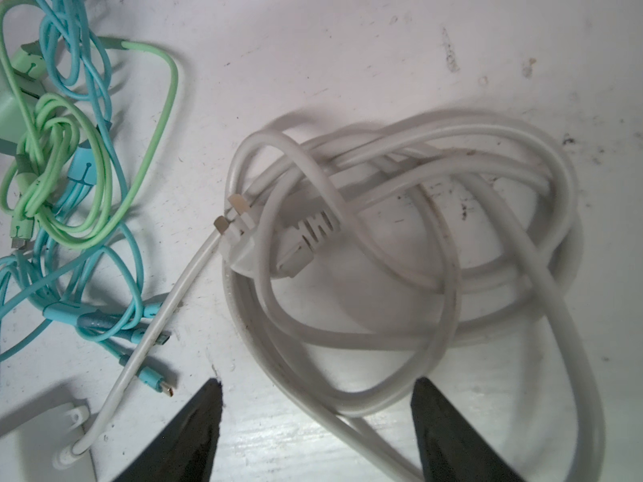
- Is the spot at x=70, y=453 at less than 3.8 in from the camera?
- no
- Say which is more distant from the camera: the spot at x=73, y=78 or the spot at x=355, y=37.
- Measured from the camera, the farther of the spot at x=73, y=78 and the spot at x=355, y=37 is the spot at x=73, y=78.
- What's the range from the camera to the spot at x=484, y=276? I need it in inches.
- The spot at x=484, y=276 lies at roughly 4.6 in from the camera.
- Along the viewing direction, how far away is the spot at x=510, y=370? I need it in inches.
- Seen from the camera, the spot at x=510, y=370 lies at a depth of 4.5 in.
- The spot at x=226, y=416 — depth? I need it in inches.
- The picture puts the spot at x=226, y=416 at a depth of 5.8 in.
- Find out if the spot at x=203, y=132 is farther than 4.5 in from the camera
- yes
